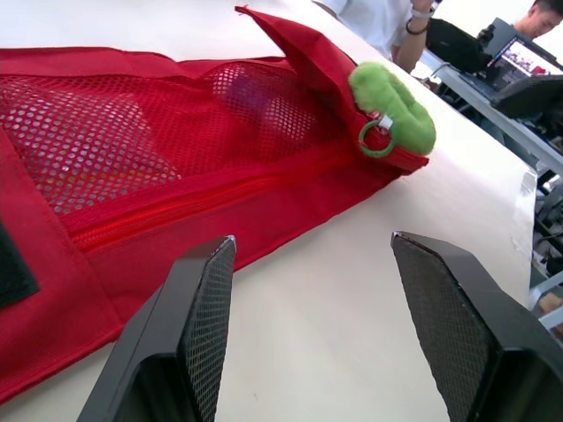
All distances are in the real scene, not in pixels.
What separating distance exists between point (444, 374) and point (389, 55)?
1242 millimetres

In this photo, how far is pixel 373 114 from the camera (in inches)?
8.74

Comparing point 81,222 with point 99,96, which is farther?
point 99,96

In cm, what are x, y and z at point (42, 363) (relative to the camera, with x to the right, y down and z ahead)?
(-7.6, 4.8, 10.9)

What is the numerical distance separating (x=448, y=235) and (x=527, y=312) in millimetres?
261

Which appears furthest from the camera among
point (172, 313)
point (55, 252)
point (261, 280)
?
point (261, 280)

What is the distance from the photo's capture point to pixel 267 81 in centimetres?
26.5

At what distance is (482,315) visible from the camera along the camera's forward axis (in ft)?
0.198

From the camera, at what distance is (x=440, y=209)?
0.329 m

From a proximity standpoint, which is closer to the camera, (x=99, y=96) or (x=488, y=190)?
(x=99, y=96)

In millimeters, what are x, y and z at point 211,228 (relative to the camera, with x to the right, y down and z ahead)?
(-37, 9, 182)

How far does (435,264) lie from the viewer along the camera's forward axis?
7.7 cm

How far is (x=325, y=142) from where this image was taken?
26.4 centimetres

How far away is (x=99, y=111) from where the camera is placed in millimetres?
192

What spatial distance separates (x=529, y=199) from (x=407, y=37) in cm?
83.5

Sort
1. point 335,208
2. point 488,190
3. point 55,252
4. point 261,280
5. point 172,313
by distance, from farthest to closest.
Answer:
point 488,190 > point 335,208 > point 261,280 > point 55,252 > point 172,313

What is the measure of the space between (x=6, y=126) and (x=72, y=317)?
0.339ft

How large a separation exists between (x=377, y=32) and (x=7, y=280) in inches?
45.37

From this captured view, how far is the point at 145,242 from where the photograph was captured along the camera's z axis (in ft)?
0.513

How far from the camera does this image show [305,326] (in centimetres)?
17.2

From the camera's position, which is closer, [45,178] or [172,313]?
[172,313]

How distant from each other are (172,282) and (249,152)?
167 mm

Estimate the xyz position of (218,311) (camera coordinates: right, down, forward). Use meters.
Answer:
(-0.015, 0.023, 0.080)
